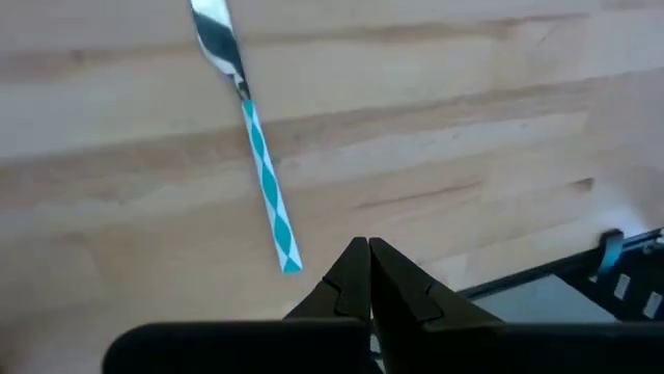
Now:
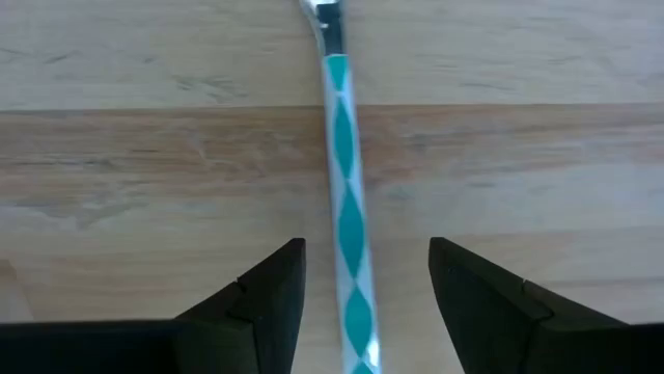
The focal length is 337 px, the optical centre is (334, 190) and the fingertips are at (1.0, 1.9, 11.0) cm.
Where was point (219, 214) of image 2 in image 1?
[197, 187]
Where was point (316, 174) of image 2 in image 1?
[246, 160]
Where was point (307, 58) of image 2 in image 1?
[232, 103]
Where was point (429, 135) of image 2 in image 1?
[301, 132]
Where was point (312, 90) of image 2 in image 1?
[237, 118]
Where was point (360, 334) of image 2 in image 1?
[284, 241]
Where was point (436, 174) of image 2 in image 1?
[309, 150]
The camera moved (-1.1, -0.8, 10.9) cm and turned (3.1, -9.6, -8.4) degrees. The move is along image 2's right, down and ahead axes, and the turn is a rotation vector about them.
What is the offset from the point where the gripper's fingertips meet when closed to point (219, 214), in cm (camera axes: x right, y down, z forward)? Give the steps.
Match in image 1: (197, 187)
Lens distortion: small
Without the rotation = (197, 187) rotated by (-3.1, 9.6, 8.4) degrees = (259, 190)
Shift in x = 259 - 219 = 40 px
Pixels from centre = 259 - 334 = -75 px
Depth = (focal length · move right - pixels from centre · move ahead) / shift = (337 · (-1.1) - (-75) · 10.9) / 40 = (-370.7 - (-817.5)) / 40 = 446.8 / 40 = 11.2 cm
Right of the camera = (x - centre x) · depth / focal length = (219 - 334) · 11.2 / 337 = -3.8 cm
Down from the camera = (y - centre y) · depth / focal length = (214 - 190) · 11.2 / 337 = 0.8 cm
Offset = (right, down, depth) - fingertips = (-3.8, 0.8, 11.2) - (1.0, 1.9, 11.0) = (-4.8, -1.1, 0.2) cm
Between the fingers? maybe
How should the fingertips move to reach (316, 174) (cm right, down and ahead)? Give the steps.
Match in image 1: (246, 160)
Lens distortion: small
Without the rotation = (246, 160) rotated by (-3.1, 9.6, 8.4) degrees = (308, 171)
Shift in x = 308 - 316 = -8 px, too small to triangulate
Depth by eye ≈ 11.0 cm
Right of the camera = (x - centre x) · depth / focal length = (316 - 334) · 11.0 / 337 = -0.6 cm
Down from the camera = (y - centre y) · depth / focal length = (174 - 190) · 11.0 / 337 = -0.5 cm
Offset = (right, down, depth) - fingertips = (-0.6, -0.5, 11.0) - (1.0, 1.9, 11.0) = (-1.6, -2.4, 0.0) cm
Between the fingers? no
